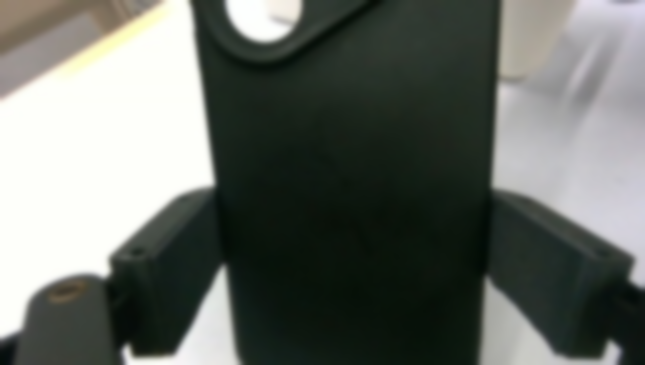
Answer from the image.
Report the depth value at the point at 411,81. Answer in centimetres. 7.9 centimetres
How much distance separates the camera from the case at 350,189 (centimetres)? 8.6 centimetres
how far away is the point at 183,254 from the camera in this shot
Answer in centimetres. 7.4 centimetres
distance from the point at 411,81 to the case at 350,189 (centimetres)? 3.0 centimetres
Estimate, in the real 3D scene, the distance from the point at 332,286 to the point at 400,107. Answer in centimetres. 5.2 centimetres
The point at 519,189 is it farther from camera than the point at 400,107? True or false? true
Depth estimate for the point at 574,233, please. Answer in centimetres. 6.8 centimetres
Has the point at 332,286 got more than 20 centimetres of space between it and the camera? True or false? false
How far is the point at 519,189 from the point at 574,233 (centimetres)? 13.5 centimetres
